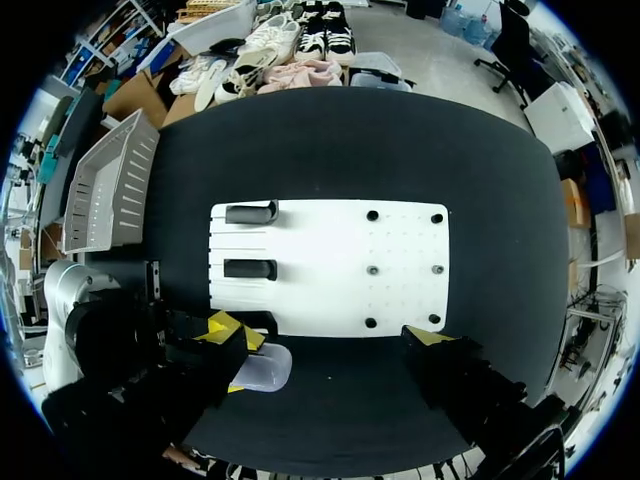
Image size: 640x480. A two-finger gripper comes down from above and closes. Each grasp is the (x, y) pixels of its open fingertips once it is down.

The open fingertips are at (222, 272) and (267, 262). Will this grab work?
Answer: No

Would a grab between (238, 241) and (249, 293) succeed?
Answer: Yes

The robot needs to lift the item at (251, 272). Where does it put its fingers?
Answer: [[256, 249], [256, 285]]

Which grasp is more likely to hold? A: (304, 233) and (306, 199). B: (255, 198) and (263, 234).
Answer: B

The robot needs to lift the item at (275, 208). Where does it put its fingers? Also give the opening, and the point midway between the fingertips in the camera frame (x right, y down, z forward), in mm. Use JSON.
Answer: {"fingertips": [[257, 234], [258, 199]], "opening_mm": 42, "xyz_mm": [-77, -40, 232]}

